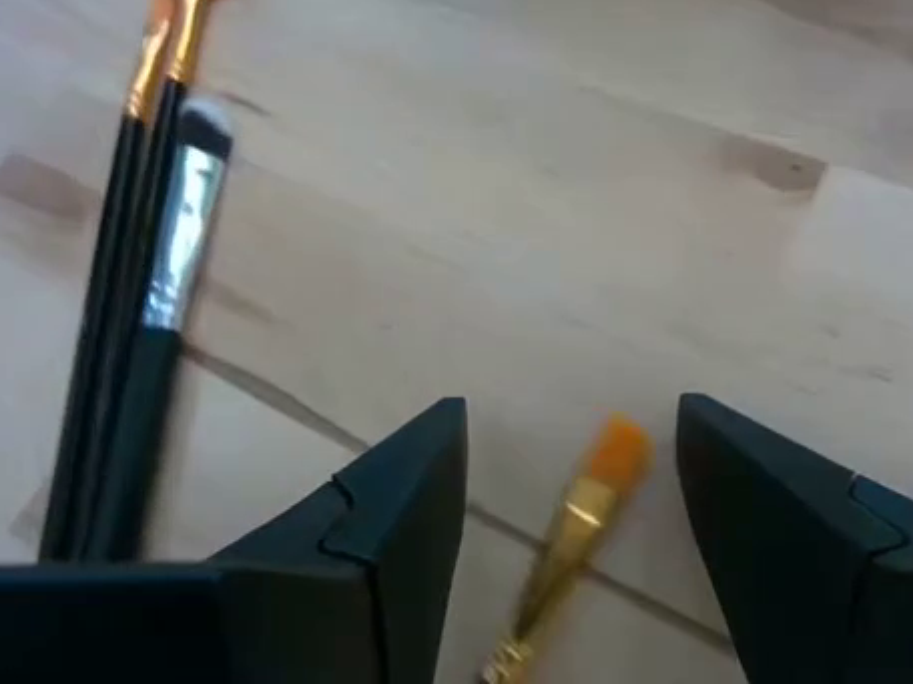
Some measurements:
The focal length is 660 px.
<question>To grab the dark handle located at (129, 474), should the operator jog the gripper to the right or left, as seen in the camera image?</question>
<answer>left</answer>
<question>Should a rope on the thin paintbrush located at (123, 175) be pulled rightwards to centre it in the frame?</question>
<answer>yes</answer>
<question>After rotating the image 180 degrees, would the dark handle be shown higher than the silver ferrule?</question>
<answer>yes</answer>
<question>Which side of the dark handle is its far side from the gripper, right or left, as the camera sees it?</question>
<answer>left</answer>
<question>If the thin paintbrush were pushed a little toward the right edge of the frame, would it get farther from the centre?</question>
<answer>no</answer>
